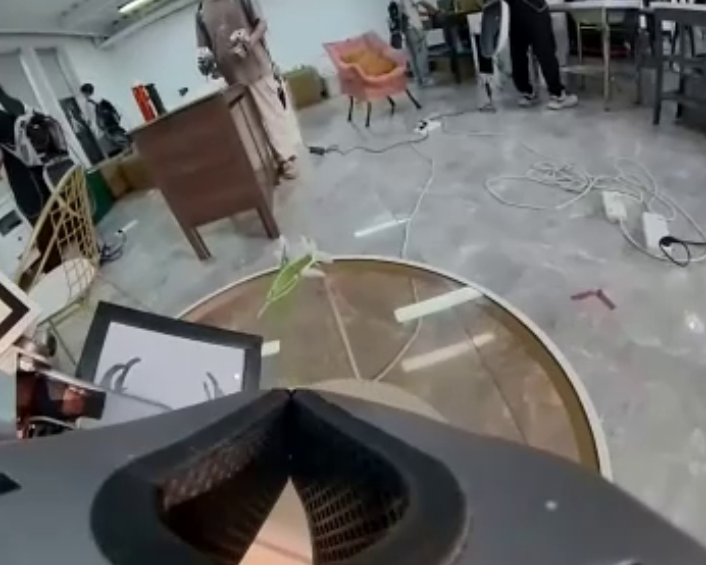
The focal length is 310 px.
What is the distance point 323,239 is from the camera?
1.381 m

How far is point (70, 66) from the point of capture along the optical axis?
272.1 cm

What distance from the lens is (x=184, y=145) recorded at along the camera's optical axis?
1.101m

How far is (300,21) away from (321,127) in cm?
266.3

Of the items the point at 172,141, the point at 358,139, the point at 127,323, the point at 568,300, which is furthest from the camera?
the point at 358,139

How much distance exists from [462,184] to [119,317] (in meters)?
1.536

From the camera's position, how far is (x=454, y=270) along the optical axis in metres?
1.061

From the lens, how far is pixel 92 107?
10.146ft

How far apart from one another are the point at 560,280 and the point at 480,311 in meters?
0.736

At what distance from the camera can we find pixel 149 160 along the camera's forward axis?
3.600ft

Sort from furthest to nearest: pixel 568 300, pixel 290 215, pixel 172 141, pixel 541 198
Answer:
1. pixel 290 215
2. pixel 541 198
3. pixel 172 141
4. pixel 568 300

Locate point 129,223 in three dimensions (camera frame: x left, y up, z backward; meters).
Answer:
(2.001, 0.499, -2.286)

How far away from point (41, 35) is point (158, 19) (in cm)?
194.4

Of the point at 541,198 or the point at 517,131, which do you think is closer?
the point at 541,198

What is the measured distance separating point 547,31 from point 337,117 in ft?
7.422

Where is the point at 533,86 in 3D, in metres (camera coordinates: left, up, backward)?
(-1.581, 1.557, -2.170)

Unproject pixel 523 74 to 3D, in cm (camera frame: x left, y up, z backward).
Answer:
(-141.9, 156.8, -203.2)

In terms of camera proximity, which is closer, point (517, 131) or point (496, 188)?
point (496, 188)

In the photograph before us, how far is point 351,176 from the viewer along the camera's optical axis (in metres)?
1.837

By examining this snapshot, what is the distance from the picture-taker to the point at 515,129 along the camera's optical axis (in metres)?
1.841

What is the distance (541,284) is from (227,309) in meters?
0.907

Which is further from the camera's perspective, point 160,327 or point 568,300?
point 568,300

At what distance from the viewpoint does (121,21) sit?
3210 millimetres
